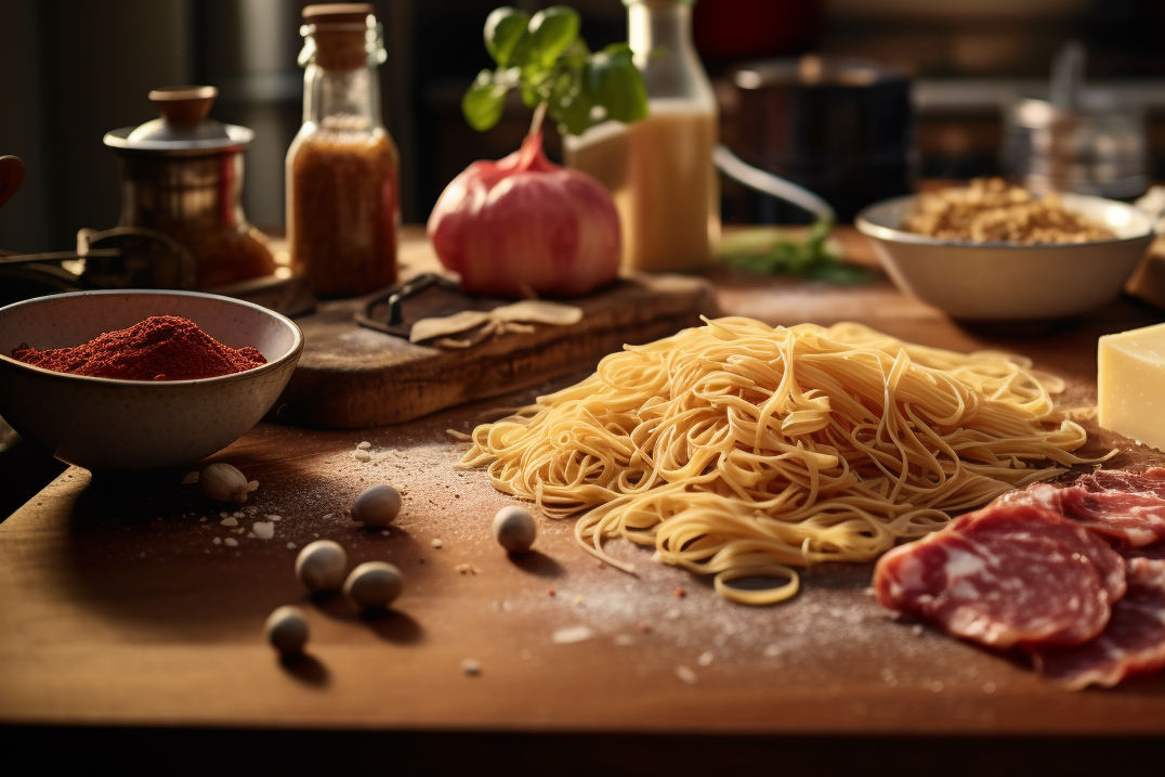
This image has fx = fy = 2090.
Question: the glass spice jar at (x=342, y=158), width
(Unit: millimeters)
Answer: roughly 63 millimeters

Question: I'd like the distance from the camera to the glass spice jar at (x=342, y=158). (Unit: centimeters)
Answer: roughly 117.6 centimeters

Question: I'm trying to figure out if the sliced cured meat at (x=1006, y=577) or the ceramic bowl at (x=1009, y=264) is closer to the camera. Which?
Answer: the sliced cured meat

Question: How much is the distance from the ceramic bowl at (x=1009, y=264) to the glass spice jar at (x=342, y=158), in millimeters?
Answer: roughly 381 millimeters

